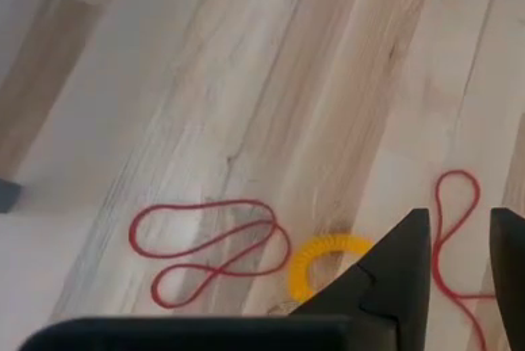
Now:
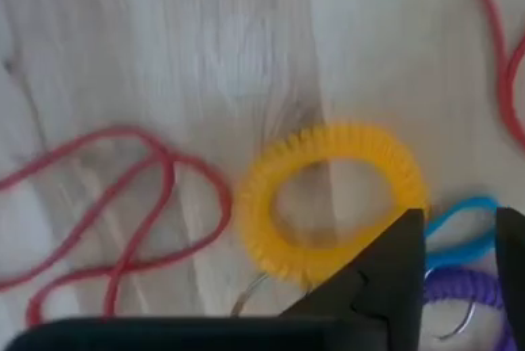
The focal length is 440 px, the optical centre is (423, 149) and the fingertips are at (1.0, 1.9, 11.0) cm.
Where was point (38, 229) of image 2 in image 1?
[189, 235]
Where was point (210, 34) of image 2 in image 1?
[319, 178]
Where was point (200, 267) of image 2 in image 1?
[255, 285]
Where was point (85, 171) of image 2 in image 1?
[230, 215]
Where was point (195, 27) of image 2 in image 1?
[315, 172]
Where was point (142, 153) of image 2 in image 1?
[262, 217]
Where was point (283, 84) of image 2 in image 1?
[339, 211]
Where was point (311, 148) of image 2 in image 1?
[338, 244]
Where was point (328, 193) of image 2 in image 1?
[337, 269]
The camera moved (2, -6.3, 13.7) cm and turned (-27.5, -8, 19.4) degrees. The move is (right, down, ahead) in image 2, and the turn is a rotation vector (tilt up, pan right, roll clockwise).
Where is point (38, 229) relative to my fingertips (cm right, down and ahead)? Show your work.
In image 1: (189, 235)
Lens distortion: small
Corrected for the turn = (189, 235) rotated by (27.5, 8, -19.4) degrees = (269, 84)
Shift in x = 269 - 38 = 231 px
Pixels from centre = 269 - 423 = -154 px
Depth = (focal length * move right - pixels from centre * move ahead) / shift = (440 * 2 - (-154) * 13.7) / 231 = (880 - (-2109.8)) / 231 = 2989.8 / 231 = 12.9 cm
Right of the camera ≈ -11.5 cm
Down from the camera ≈ 2.4 cm
From the fingertips = (right, down, depth) - fingertips = (-11.5, 2.4, 12.9) - (1.0, 1.9, 11.0) = (-12.5, 0.5, 1.9) cm
Between the fingers? no
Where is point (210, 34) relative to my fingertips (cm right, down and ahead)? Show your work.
In image 1: (319, 178)
Lens distortion: small
Corrected for the turn = (319, 178) rotated by (27.5, 8, -19.4) degrees = (356, -13)
Shift in x = 356 - 210 = 146 px
Pixels from centre = 356 - 423 = -67 px
Depth = (focal length * move right - pixels from centre * move ahead) / shift = (440 * 2 - (-67) * 13.7) / 146 = (880 - (-917.9)) / 146 = 1797.9 / 146 = 12.3 cm
Right of the camera = (x - centre x) * depth / focal length = (210 - 423) * 12.3 / 440 = -6.0 cm
Down from the camera = (y - centre y) * depth / focal length = (34 - 149) * 12.3 / 440 = -3.2 cm
From the fingertips = (right, down, depth) - fingertips = (-6.0, -3.2, 12.3) - (1.0, 1.9, 11.0) = (-7.0, -5.1, 1.3) cm
Between the fingers? no
